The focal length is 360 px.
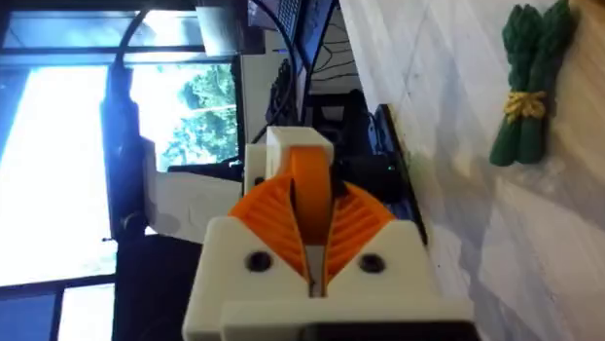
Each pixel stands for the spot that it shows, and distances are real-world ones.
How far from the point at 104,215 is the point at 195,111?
3.736ft

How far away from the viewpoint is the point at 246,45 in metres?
2.084

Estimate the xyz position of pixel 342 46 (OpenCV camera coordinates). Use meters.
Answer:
(0.267, -0.822, 2.336)

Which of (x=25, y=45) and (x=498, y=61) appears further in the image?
(x=25, y=45)

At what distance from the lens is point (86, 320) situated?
8.377 feet

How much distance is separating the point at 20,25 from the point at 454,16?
3.993m

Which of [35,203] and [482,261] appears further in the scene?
[35,203]

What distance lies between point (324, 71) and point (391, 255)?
2.301 metres

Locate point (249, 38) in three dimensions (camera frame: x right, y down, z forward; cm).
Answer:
(-30.8, -76.9, 206.6)

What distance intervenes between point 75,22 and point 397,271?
152.95 inches

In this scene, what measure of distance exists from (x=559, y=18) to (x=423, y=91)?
186mm

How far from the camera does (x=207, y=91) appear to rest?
326.3 centimetres

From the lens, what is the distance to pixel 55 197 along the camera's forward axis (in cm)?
283.7

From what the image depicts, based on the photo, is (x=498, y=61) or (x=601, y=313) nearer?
(x=601, y=313)

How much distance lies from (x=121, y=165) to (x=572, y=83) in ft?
1.077

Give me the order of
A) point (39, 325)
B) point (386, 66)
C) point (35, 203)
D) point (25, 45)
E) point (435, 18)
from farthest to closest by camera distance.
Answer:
point (25, 45) → point (35, 203) → point (39, 325) → point (386, 66) → point (435, 18)

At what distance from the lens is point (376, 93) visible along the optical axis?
0.523 m

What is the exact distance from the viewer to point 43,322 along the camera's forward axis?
99.56 inches

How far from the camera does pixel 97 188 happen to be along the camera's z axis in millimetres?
2892

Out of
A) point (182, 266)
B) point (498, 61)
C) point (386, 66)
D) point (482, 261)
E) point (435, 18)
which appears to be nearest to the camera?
point (498, 61)

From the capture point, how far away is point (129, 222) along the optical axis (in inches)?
12.41

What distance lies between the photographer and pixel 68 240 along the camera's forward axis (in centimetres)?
274.8

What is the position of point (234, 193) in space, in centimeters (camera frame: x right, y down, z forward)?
(-5.9, 2.0, 31.4)
